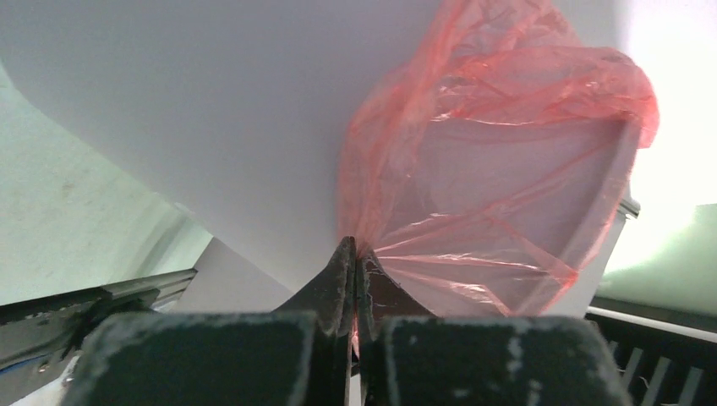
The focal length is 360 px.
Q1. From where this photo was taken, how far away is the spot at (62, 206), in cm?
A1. Approximately 28.4 cm.

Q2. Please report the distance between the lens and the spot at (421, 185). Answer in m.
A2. It's about 0.159 m away.

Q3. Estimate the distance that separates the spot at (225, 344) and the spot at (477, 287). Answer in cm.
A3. Roughly 13.4 cm in a straight line.

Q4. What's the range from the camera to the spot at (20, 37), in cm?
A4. The depth is 18.1 cm.

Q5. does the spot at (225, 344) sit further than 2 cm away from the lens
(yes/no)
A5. Yes

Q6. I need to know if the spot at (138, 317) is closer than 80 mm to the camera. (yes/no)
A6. Yes

